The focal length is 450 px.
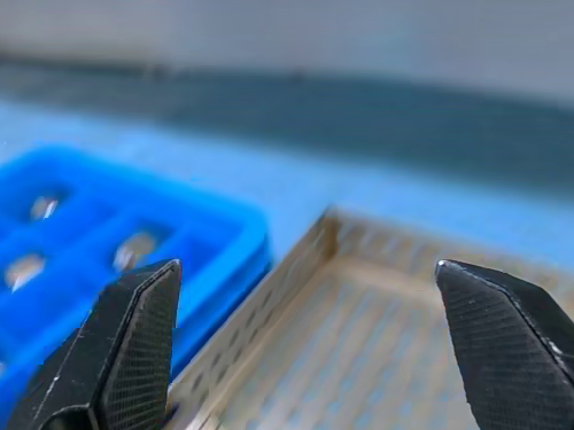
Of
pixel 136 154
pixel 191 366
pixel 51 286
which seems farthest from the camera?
pixel 136 154

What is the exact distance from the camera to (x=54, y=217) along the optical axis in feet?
1.00

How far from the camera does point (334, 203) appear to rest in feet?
1.07

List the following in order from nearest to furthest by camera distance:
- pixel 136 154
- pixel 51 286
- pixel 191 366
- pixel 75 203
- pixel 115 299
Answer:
1. pixel 115 299
2. pixel 191 366
3. pixel 51 286
4. pixel 75 203
5. pixel 136 154

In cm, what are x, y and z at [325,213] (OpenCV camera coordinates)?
(2.3, 0.0, 27.7)

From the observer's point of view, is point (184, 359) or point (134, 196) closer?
point (184, 359)

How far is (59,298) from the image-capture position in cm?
24.4

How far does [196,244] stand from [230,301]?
0.06 metres

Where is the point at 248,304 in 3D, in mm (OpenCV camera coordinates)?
(-19, 45, 223)

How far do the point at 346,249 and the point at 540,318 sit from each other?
0.699 feet

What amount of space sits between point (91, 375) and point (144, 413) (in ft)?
0.06

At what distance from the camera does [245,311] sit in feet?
0.73

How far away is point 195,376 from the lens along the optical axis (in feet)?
0.65

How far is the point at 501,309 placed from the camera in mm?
79

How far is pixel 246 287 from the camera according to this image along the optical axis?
230 millimetres

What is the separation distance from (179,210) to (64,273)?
7.8cm

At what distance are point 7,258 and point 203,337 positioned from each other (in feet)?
0.52

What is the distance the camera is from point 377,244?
27.6 centimetres

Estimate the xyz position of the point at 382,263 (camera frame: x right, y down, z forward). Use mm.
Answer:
(58, 30, 276)

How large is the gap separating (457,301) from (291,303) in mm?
172

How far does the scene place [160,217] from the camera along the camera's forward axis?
0.29 m

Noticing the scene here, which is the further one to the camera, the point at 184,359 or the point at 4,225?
the point at 4,225
